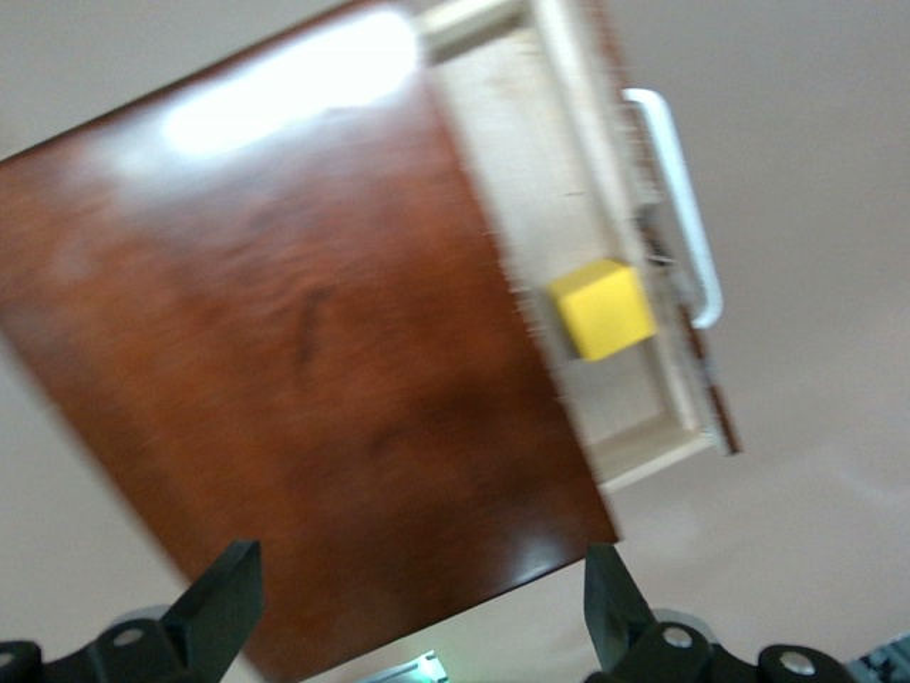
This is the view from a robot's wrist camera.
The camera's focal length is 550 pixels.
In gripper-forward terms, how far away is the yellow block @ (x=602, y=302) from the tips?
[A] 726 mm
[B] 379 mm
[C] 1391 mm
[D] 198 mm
[D] 198 mm
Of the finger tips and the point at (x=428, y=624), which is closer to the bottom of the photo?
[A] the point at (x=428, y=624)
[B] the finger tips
[A] the point at (x=428, y=624)
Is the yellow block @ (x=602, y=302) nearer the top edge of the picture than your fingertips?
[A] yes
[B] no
[A] yes
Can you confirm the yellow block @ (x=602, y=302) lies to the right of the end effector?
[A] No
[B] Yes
[B] Yes
